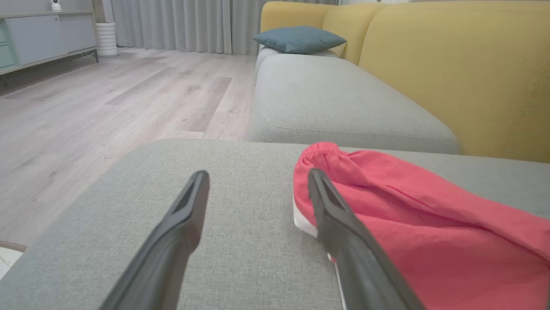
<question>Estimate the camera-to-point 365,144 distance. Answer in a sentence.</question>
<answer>From where the picture was taken, point 365,144 is about 0.666 metres away.</answer>
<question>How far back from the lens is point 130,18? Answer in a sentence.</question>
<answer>The distance between the lens and point 130,18 is 3.281 metres.</answer>
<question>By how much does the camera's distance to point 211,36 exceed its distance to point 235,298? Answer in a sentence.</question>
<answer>Relative to the camera, point 211,36 is deeper than point 235,298 by 3.262 metres.</answer>
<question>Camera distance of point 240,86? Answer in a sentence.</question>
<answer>The depth of point 240,86 is 2.147 metres.</answer>
